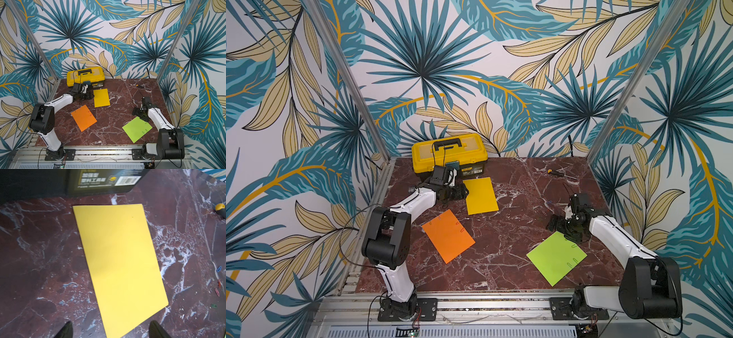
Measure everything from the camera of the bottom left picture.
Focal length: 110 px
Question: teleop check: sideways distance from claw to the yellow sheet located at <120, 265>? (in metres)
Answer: right by 0.016 metres

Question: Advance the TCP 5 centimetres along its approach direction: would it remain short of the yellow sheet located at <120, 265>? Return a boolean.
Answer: true

